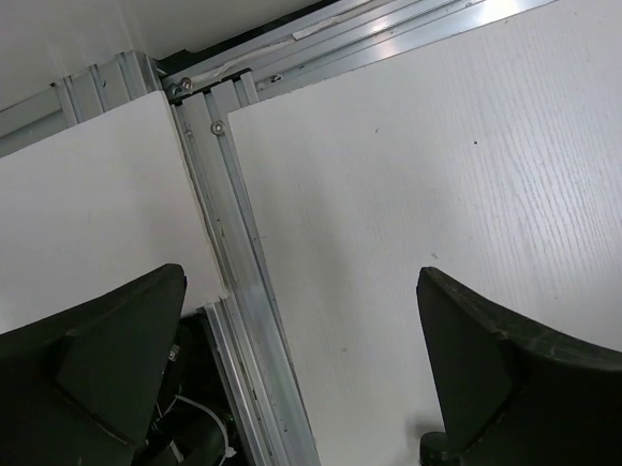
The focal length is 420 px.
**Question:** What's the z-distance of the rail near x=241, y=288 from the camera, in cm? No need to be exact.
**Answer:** Approx. 37 cm

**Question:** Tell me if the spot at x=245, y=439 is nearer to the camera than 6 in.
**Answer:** No

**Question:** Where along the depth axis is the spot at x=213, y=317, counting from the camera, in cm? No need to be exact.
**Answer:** Approx. 37 cm

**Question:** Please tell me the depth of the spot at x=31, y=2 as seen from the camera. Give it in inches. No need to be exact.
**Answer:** Approx. 11 in

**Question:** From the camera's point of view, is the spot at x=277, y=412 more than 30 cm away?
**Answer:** Yes

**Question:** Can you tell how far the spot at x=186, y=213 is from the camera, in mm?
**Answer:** Approx. 358 mm

